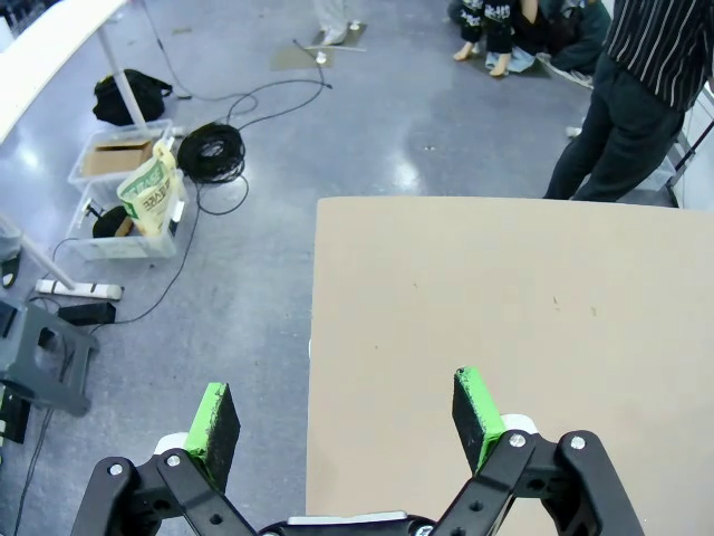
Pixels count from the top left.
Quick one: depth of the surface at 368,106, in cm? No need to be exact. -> 210 cm.
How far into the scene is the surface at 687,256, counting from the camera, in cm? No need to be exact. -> 52 cm.
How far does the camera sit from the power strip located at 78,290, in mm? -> 1638 mm.
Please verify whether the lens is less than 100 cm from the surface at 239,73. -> No.
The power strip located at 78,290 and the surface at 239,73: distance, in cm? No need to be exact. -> 171 cm.
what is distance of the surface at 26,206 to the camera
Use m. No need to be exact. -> 1.98 m.
